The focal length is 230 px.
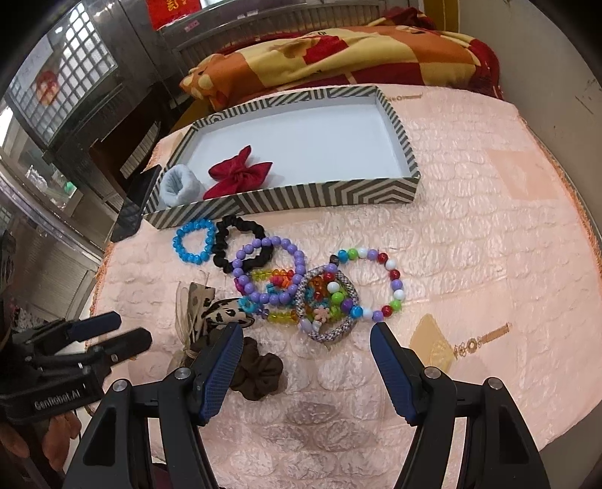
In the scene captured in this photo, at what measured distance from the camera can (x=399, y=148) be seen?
0.747ft

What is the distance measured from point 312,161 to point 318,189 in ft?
0.266

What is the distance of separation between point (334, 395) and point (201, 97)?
1.698 feet

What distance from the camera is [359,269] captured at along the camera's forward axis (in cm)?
19.5

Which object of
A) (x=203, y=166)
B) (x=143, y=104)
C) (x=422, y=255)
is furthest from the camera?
(x=143, y=104)

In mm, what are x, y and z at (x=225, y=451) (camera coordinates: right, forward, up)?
(-68, 145, -161)

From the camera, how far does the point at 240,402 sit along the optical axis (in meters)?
0.164

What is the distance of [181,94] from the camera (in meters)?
0.543

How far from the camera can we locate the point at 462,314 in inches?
6.23

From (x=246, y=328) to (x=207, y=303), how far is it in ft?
0.131

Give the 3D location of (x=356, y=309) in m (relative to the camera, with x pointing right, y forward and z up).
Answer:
(0.040, 0.167, -0.032)

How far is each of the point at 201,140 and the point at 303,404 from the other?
0.434 metres

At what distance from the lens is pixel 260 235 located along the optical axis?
22.2 cm

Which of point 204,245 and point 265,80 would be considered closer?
point 204,245

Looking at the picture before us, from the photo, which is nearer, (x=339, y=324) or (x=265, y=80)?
(x=339, y=324)

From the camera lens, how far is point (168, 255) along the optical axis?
9.85 inches

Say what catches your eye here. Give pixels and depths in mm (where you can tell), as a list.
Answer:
- multicoloured bracelet (393,277)
- woven bracelet (352,297)
- purple bracelet (299,263)
- striped tray (301,196): 213 mm
- blue bead bracelet (180,248)
- black scrunchie (223,262): 219 mm

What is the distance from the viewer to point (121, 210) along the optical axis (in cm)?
31.8
